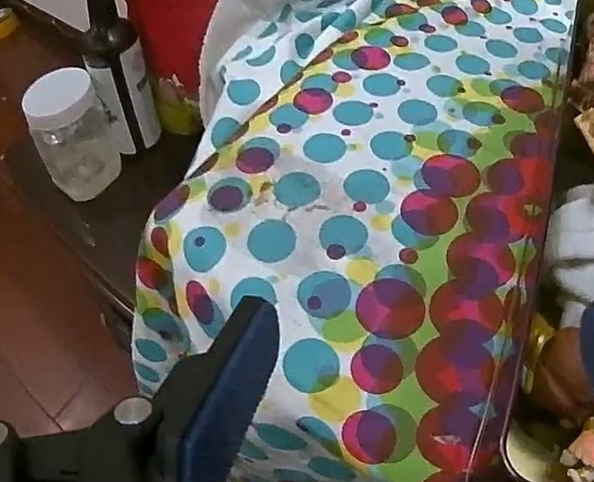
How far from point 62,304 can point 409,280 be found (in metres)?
0.948

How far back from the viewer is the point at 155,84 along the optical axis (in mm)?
490

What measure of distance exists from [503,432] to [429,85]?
0.809 feet

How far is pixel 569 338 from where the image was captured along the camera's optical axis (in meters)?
0.173

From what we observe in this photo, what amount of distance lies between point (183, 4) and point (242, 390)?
40.4 centimetres

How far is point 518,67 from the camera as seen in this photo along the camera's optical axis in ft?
1.105

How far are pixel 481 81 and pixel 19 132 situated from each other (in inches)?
53.70

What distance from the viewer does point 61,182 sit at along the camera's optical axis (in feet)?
1.598

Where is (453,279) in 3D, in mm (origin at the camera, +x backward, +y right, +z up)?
(-243, 73, -19)

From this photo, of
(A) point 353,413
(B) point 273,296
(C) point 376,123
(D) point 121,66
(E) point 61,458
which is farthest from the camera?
(D) point 121,66

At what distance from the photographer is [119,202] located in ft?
1.619

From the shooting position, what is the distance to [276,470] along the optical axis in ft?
0.906

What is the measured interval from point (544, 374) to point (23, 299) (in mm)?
1095

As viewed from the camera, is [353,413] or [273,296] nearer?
[353,413]

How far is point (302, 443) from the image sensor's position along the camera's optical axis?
9.35 inches

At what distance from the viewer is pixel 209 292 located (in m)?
0.259

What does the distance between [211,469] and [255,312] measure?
0.036m

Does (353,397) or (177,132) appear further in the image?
(177,132)

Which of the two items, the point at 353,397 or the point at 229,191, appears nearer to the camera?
the point at 353,397

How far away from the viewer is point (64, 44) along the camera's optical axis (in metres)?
1.562

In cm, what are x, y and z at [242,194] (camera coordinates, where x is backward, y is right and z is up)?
(-28.5, -2.9, 2.4)

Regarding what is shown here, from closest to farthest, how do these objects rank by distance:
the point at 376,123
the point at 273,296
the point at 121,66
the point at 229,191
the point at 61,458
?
1. the point at 61,458
2. the point at 273,296
3. the point at 229,191
4. the point at 376,123
5. the point at 121,66

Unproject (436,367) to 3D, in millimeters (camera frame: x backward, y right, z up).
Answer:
(-219, 57, -55)
